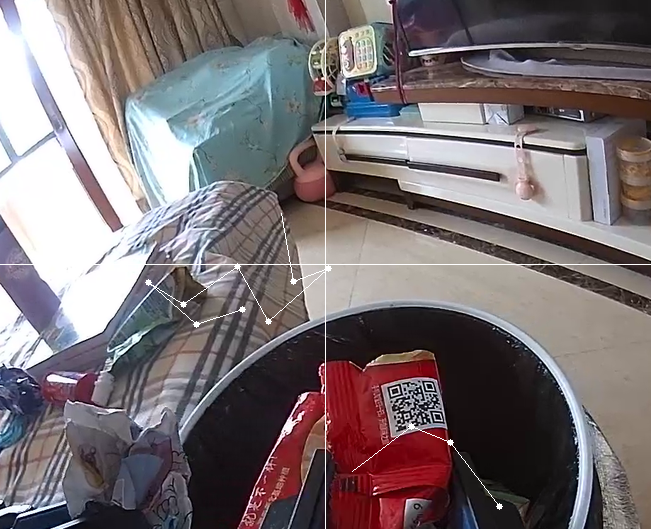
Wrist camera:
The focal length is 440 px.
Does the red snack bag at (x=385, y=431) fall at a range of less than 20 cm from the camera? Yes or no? Yes
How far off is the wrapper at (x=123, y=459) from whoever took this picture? Somewhere near 15.0 cm.
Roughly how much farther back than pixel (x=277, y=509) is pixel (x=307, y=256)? Estimated 141.8 cm.
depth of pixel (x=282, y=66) Approximately 171.5 cm.
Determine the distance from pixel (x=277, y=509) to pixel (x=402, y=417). That's roughly 4.0 cm.
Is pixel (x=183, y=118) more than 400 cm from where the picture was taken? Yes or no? No
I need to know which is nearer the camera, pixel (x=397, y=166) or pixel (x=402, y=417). Pixel (x=402, y=417) is closer to the camera.
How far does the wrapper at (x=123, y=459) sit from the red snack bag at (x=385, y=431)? Close to 11.4 cm.
